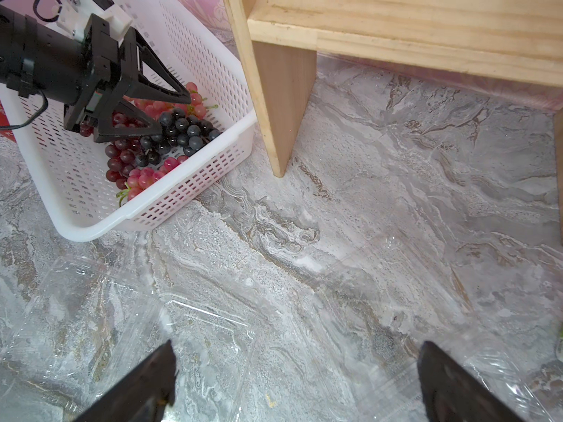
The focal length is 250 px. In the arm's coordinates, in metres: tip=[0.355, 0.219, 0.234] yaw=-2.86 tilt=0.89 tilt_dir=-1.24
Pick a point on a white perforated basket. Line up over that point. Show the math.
White perforated basket: pixel (65, 161)
Spot straight below the gripper: (305, 342)
Gap right in the picture: about -0.310 m
Gap up in the picture: about 0.200 m
Picture right, in the arm's axes = (cos(yaw), sin(yaw)) = (cos(-2.86), sin(-2.86)) = (-0.961, -0.278)
Picture up, in the arm's axes = (-sin(yaw), cos(yaw)) = (0.278, -0.961)
Move = gap right * picture right + gap up * picture up = -0.310 * (-0.961, -0.278) + 0.200 * (0.278, -0.961) = (0.354, -0.106) m
Target = tip + move = (0.355, 0.219) + (0.354, -0.106) = (0.709, 0.113) m
Distance to move = sqrt(0.354^2 + (-0.106)^2) = 0.370 m
Already lined up (within 0.02 m)? 0.370 >= 0.02, so no
